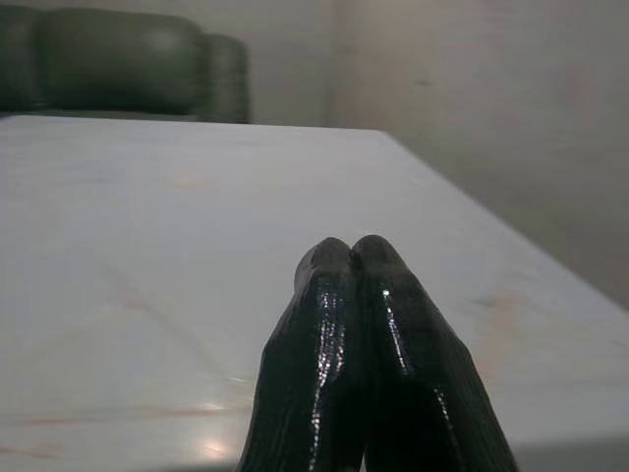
### What's the range from the camera to pixel [402, 308]?
Options: 41 mm | 67 mm | 110 mm | 25 mm
67 mm

### Which sits closer to the camera, pixel [557, 325] or pixel [160, 337], in this frame?
Options: pixel [160, 337] | pixel [557, 325]
pixel [160, 337]

### what is distance of pixel [161, 306] to the camera
Options: 509 mm | 245 mm
245 mm

### Can you tell how far pixel [134, 280] is from the camera?
Options: 1105 mm | 2243 mm | 268 mm | 545 mm
268 mm

### Tell me the distance between the camera and pixel [227, 283].
Options: 569 mm | 273 mm
273 mm

### what is distance of pixel [486, 313] to the camera
Options: 530 mm | 1079 mm | 2195 mm | 261 mm
261 mm

